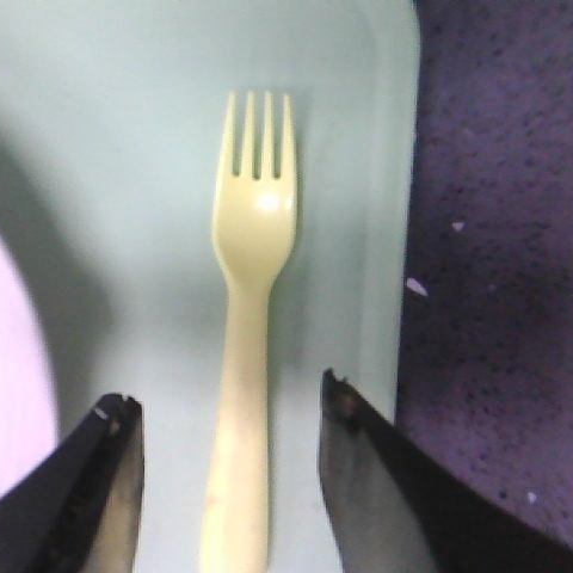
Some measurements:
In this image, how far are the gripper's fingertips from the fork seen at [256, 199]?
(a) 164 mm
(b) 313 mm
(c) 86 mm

c

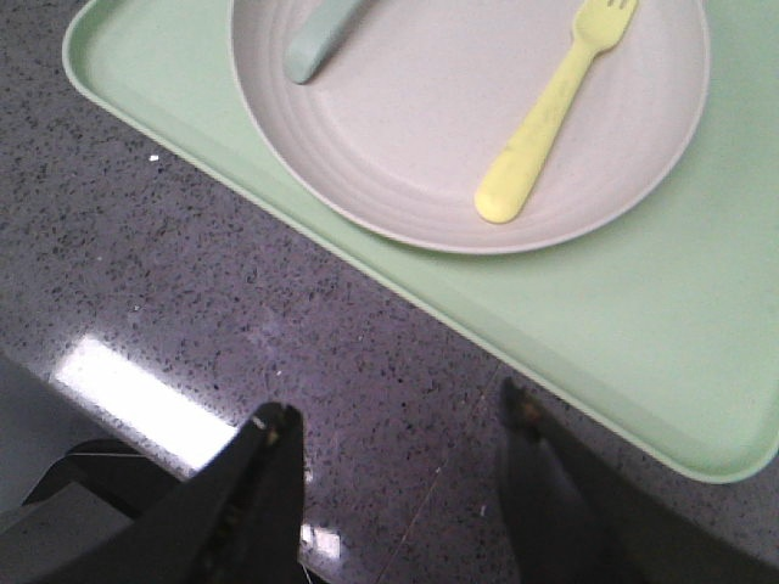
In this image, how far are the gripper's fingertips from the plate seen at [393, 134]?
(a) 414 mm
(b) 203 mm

b

